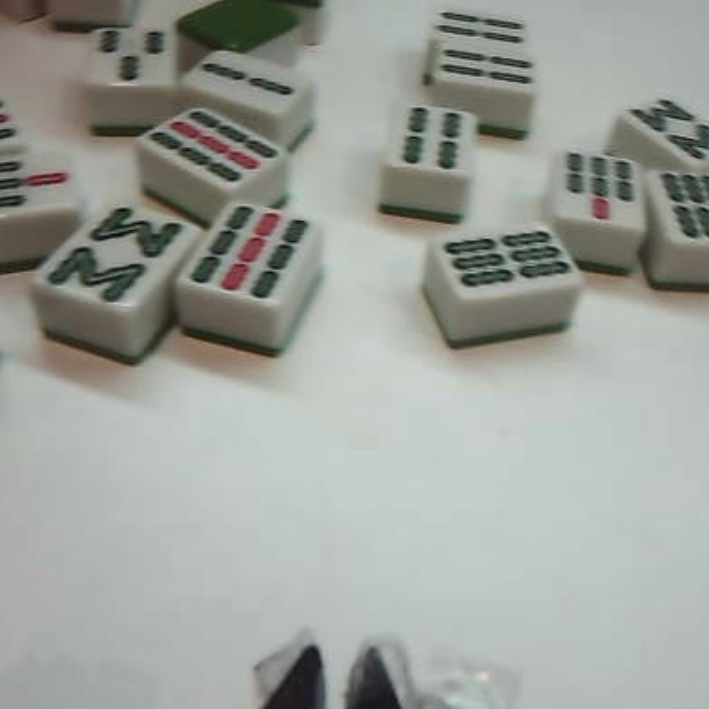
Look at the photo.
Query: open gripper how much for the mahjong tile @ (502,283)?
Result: 4.9 cm.
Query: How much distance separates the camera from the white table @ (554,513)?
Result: 22.5 cm.
